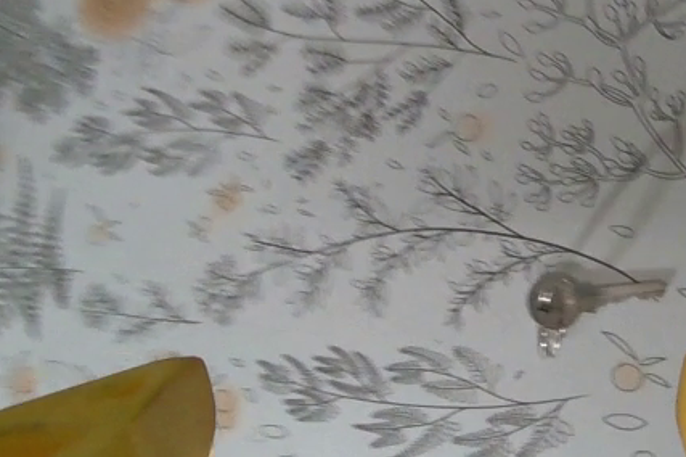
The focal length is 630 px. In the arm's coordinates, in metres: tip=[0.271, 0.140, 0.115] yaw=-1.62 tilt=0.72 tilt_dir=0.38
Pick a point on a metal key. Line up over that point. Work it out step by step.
Metal key: pixel (556, 301)
Going straight down, the gripper lands at: (561, 331)
Error right in the image ≈ 0.000 m
Error up in the image ≈ 0.009 m
Image right, in the arm's axes = (cos(yaw), sin(yaw)) = (cos(-1.62), sin(-1.62)) = (-0.049, -0.999)
Image up, in the arm's axes = (-sin(yaw), cos(yaw)) = (0.999, -0.049)
Move = error right · image right + error up · image up = 0.000 · (-0.049, -0.999) + 0.009 · (0.999, -0.049) = (0.009, 0.000) m
Goal = tip + move = (0.271, 0.140) + (0.009, 0.000) = (0.280, 0.140) m
Length of the move = √(0.009² + 0.000²) = 0.009 m
Already lined up (within 0.02 m)? 0.009 < 0.02, so yes
